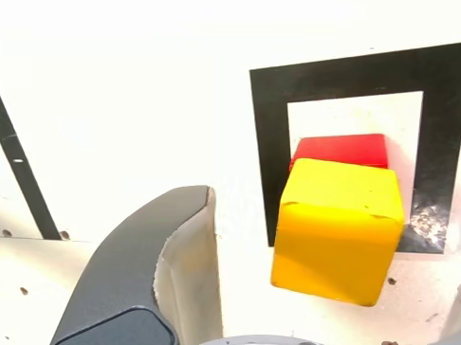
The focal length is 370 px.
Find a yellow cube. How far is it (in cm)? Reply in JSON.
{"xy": [338, 230], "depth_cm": 12.4}
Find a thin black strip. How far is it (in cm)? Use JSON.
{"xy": [7, 129], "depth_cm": 25.9}
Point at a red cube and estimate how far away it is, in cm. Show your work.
Position in the image: (340, 149)
Edge pixels: (296, 149), (387, 151)
Span in pixels = √((387 − 296)² + (151 − 149)²) = 91 px
Physical span ≈ 4.0 cm
Depth = focal length × physical span / span in pixels = 370 × 4.0 / 91 = 16.3 cm
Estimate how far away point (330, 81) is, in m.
0.18
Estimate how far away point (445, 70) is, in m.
0.16
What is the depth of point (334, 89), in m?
0.18
